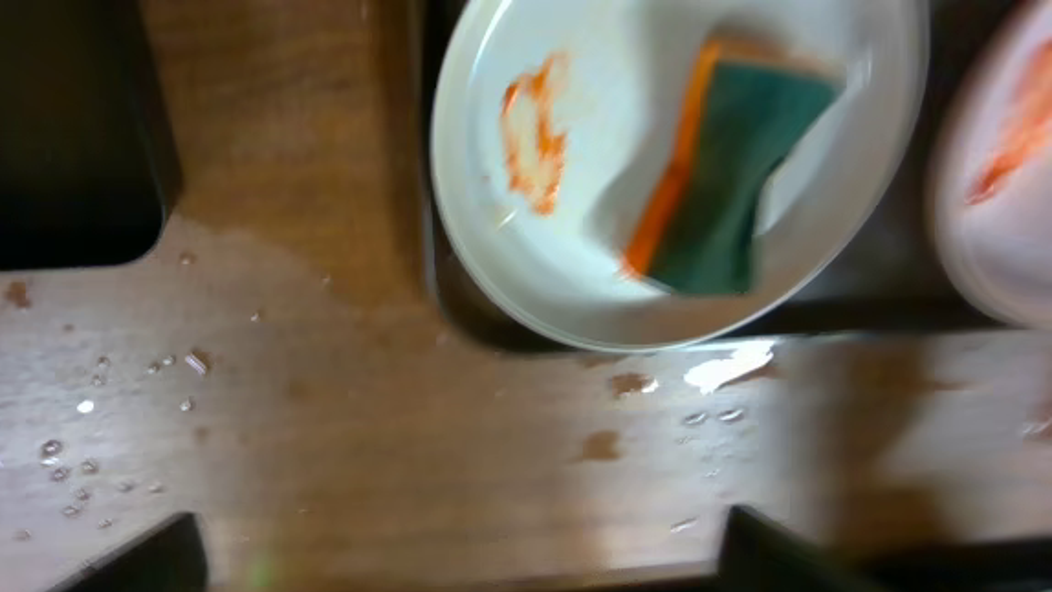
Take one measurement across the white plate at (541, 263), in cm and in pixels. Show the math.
Actual span: about 19.5 cm
Edges: (433, 175), (891, 175)
Apparent span = 891 - 433 = 458 px
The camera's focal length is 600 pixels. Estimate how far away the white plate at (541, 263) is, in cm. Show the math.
Depth = focal length * actual span / apparent span = 600 * 19.5 / 458 = 25.5 cm
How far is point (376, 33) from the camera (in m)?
0.227
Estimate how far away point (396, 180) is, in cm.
25.3
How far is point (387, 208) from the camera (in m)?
0.258
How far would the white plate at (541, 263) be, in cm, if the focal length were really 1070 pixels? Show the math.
Depth = focal length * actual span / apparent span = 1070 * 19.5 / 458 = 45.6 cm
